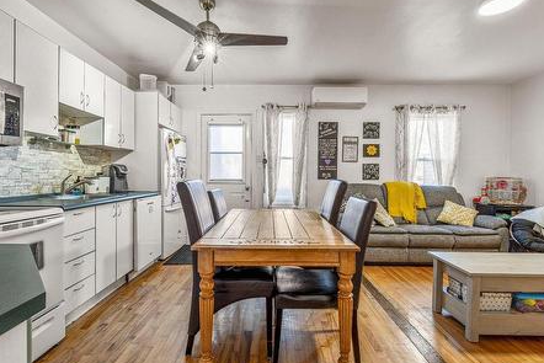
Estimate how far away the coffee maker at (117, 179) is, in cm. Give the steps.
Edge pixels: (118, 163), (118, 192)
Physical span ≈ 33.7 cm
Span in the image = 192 - 163 = 29 px
Focal length ≈ 310 px
Depth = focal length * physical span / span in the image = 310 * 33.7 / 29 = 360.2 cm
